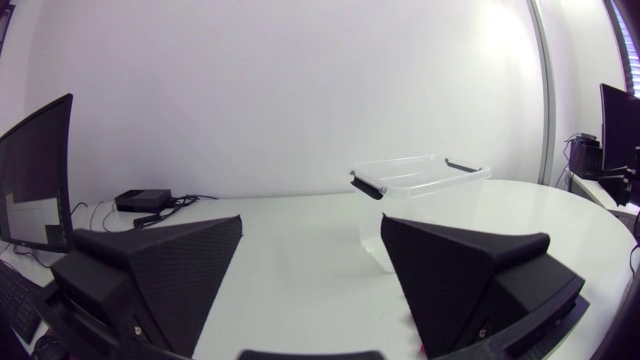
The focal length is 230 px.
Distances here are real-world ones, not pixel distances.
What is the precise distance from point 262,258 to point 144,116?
746 millimetres

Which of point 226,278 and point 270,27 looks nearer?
point 226,278

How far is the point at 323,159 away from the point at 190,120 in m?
0.511

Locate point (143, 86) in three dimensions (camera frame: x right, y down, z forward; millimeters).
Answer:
(-675, -309, 696)

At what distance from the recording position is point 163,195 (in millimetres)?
712

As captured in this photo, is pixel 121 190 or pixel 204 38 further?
pixel 121 190

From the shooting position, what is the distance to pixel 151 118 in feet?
2.392

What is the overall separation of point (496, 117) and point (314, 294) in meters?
1.076

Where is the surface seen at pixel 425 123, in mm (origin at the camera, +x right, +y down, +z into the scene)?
(442, -152, 786)

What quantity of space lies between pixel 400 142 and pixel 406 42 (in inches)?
15.20

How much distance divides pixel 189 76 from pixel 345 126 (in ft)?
1.970

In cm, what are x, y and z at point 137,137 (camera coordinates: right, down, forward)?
(-72.3, -10.7, 74.3)

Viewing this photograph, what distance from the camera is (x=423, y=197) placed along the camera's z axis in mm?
326

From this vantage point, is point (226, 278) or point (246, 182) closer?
point (226, 278)

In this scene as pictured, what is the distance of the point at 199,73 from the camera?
70.4 centimetres

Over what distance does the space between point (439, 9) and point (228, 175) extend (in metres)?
1.092

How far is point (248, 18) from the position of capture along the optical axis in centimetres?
66.5

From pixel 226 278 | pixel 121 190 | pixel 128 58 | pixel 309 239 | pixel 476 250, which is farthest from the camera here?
pixel 121 190

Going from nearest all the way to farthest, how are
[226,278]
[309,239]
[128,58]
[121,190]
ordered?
1. [226,278]
2. [309,239]
3. [128,58]
4. [121,190]

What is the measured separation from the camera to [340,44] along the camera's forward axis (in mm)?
706

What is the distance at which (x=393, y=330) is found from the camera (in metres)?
0.239

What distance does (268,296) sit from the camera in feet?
1.090

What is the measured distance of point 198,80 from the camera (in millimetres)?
710
